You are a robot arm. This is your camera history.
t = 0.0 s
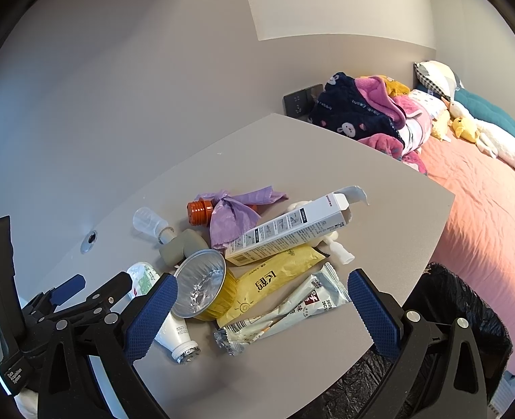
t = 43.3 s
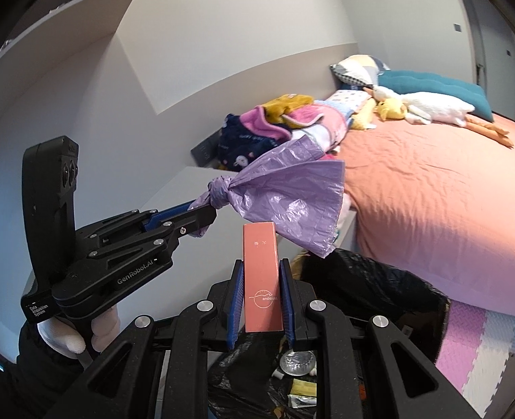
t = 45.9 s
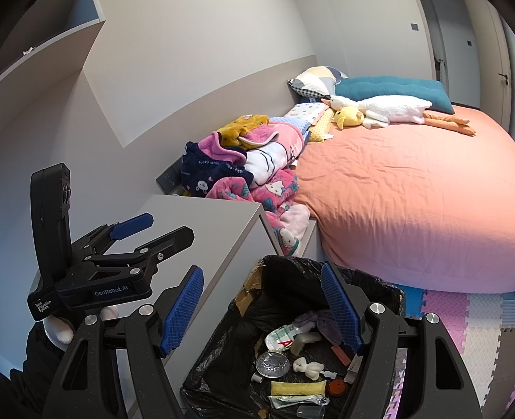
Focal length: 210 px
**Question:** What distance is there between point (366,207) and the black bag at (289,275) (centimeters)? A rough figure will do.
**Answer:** 47

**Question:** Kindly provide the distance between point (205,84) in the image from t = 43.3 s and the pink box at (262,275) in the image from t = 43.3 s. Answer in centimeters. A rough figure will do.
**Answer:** 80

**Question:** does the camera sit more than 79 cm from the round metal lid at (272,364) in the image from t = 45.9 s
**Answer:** Nope.

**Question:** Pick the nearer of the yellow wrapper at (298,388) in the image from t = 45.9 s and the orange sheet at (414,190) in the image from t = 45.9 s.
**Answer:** yellow wrapper

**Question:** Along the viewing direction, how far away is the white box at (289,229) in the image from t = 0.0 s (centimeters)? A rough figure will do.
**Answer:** 21

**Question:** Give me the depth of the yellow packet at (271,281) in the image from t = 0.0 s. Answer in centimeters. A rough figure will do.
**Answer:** 21

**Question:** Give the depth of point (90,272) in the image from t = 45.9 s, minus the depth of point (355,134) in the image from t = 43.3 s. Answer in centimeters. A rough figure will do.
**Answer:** -92

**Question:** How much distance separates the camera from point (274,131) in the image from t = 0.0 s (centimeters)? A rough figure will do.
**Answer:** 48

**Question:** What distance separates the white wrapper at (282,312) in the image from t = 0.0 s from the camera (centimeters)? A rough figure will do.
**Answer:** 19

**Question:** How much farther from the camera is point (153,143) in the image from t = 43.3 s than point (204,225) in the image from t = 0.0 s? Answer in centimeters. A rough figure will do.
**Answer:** 29

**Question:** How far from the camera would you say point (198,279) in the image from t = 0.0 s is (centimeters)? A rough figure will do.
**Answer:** 24

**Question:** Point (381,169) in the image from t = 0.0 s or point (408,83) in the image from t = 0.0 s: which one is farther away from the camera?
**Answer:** point (408,83) in the image from t = 0.0 s

